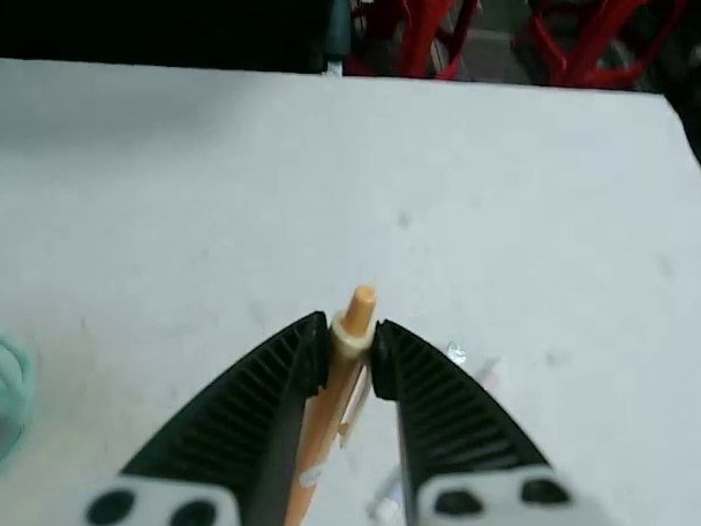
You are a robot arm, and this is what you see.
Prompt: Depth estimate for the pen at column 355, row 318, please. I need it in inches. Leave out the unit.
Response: 5.3

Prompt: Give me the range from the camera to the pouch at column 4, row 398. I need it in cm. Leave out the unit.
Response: 31.9

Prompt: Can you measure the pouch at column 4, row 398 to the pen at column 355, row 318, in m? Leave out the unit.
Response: 0.287

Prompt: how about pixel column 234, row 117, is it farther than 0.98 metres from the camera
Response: no

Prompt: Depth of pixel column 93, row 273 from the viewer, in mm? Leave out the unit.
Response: 371

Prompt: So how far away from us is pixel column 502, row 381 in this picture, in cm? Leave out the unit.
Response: 38.6

